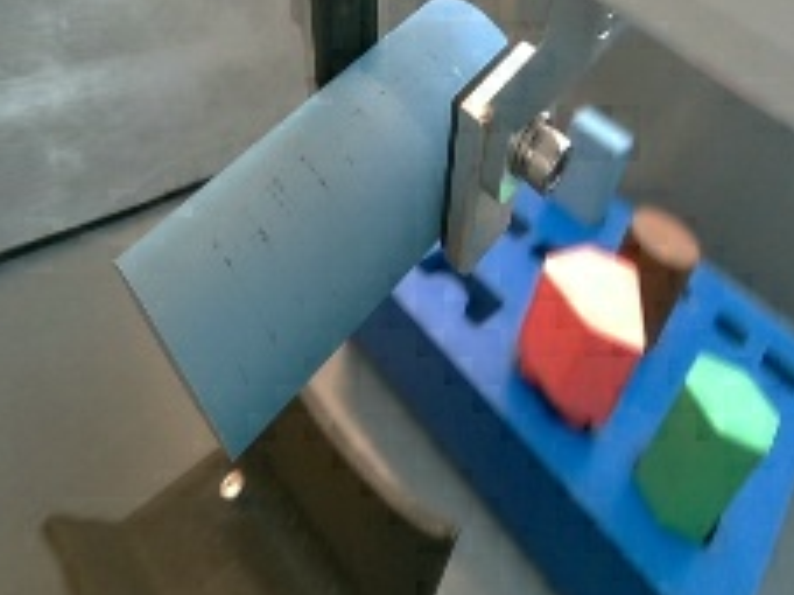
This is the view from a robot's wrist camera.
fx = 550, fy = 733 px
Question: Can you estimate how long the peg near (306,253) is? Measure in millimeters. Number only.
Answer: 103

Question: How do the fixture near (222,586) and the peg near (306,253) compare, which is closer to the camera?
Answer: peg

